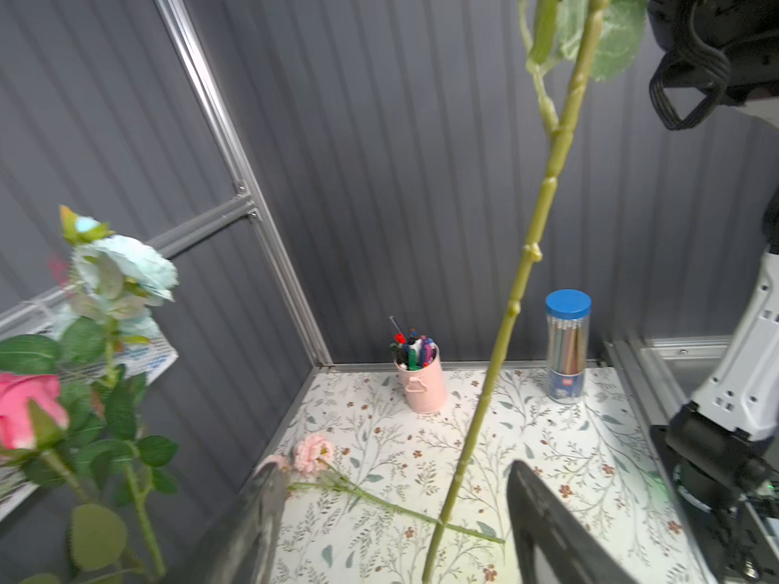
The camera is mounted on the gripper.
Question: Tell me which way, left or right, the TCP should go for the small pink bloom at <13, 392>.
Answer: I'm going with left.

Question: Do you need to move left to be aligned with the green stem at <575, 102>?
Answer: no

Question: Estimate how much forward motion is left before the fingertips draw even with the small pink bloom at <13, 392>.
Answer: The small pink bloom at <13, 392>: 11.9 centimeters.

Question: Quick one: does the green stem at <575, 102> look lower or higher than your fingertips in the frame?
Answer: In the frame, the green stem at <575, 102> appears higher than the fingertips.

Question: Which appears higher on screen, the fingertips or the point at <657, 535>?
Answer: The fingertips are higher in the photo.

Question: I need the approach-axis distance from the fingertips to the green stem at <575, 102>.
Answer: 3.4 centimeters more.

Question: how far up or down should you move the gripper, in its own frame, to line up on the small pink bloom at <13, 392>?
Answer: The gripper should go 8.1 centimeters down.

